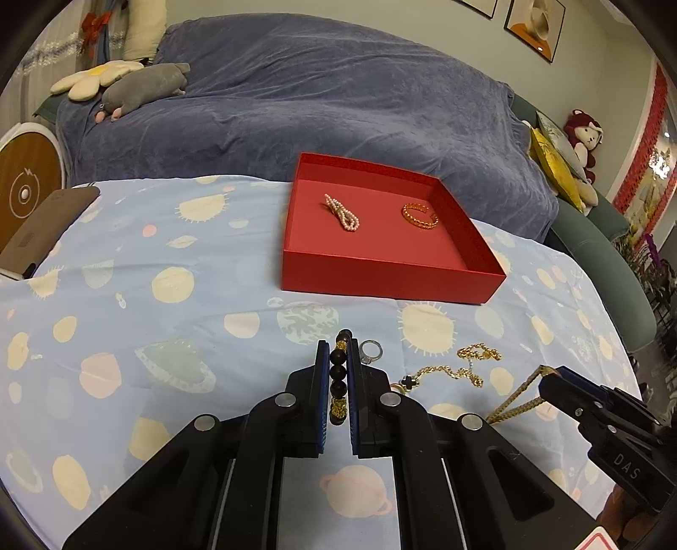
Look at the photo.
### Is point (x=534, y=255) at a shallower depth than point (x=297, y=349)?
Nope

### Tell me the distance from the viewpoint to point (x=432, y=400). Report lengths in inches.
7.7 inches

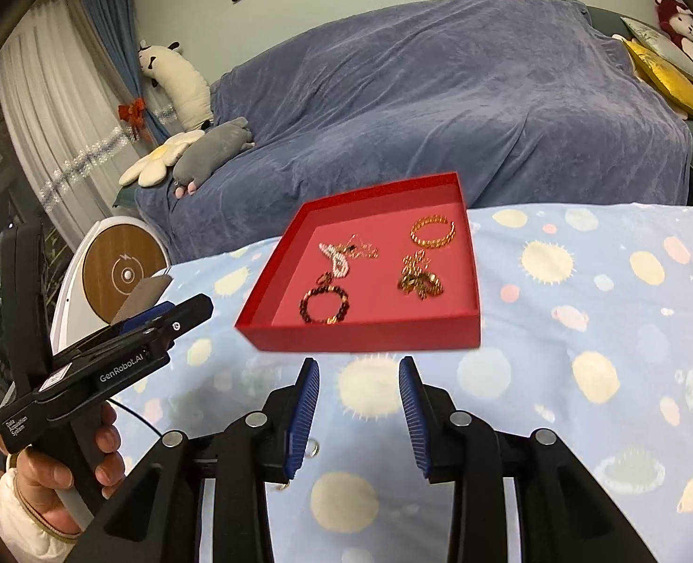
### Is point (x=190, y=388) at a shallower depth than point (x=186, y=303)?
Nope

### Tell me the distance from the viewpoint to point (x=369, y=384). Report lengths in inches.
9.5 inches

